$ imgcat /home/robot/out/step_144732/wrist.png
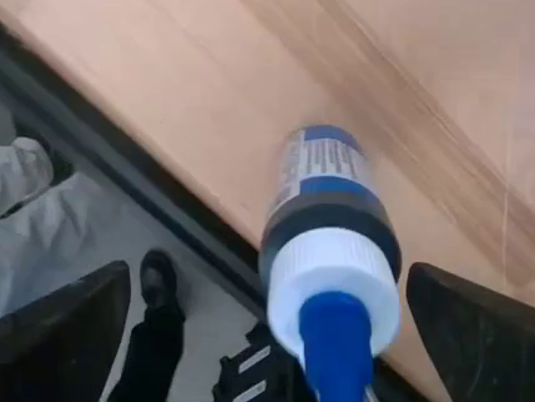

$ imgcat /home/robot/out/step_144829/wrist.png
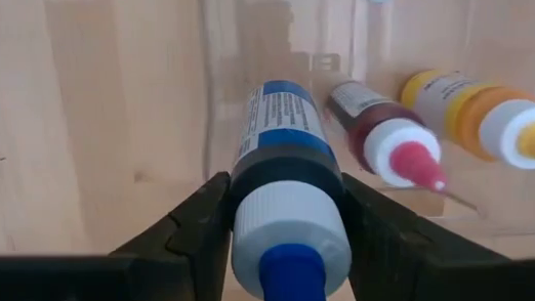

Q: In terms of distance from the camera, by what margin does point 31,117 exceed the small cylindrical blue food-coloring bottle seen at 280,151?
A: Looks like 14 cm.
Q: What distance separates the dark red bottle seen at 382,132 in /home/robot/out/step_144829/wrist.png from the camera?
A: Estimated at 15 cm.
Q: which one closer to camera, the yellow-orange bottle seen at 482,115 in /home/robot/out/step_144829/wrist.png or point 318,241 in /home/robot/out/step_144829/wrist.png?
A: point 318,241 in /home/robot/out/step_144829/wrist.png
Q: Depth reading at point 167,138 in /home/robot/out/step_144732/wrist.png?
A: Roughly 17 cm from the viewpoint.
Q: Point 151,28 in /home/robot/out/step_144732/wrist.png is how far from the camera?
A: Point 151,28 in /home/robot/out/step_144732/wrist.png sits about 15 cm away.
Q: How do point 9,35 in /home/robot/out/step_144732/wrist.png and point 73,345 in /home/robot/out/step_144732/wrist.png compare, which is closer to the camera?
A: Point 73,345 in /home/robot/out/step_144732/wrist.png is closer to the camera.
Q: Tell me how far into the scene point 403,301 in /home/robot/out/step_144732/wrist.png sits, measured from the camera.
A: I'd estimate 20 cm.
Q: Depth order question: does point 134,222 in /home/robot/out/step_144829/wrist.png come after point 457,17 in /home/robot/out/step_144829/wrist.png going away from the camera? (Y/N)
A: Y
